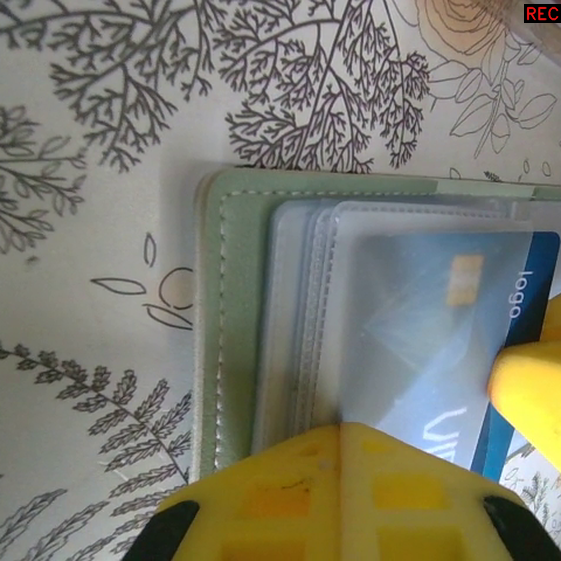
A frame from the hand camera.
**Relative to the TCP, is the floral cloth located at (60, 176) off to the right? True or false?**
False

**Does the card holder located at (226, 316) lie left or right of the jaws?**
Left

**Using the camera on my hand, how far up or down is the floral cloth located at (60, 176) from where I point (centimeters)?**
Up: 5.9 centimetres

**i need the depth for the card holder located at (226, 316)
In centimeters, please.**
7.8 centimetres

